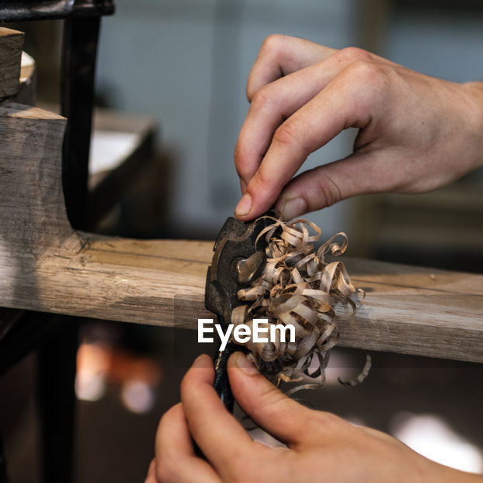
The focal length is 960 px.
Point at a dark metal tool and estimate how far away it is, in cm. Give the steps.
Position in the image: (231, 279)
Edges: (224, 404), (241, 222)
Apparent span = √((241 - 224)² + (404 - 222)²) = 183 px
True span ≈ 9.2 cm
Distance from the camera = focal length × true span / apparent span = 960 × 9.2 / 183 = 48.3 cm
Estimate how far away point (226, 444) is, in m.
0.420
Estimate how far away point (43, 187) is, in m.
0.494
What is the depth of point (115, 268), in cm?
50.5
